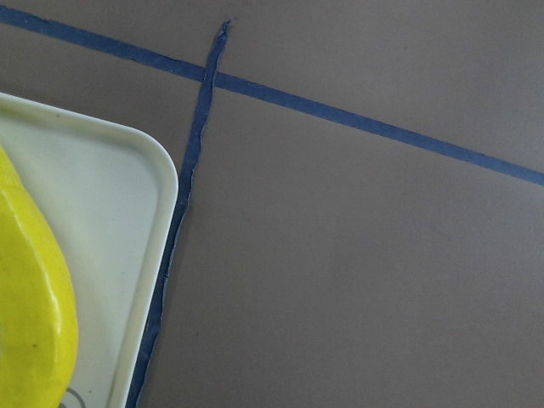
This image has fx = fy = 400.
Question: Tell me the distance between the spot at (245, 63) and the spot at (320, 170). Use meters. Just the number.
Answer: 0.089

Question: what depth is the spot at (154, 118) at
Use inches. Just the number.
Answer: 9.8

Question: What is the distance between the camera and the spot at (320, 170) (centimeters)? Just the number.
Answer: 27.8

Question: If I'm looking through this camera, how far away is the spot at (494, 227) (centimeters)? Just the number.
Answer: 31.7

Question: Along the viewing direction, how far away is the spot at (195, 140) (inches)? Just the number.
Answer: 10.1

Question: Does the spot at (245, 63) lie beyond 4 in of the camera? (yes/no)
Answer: Yes.

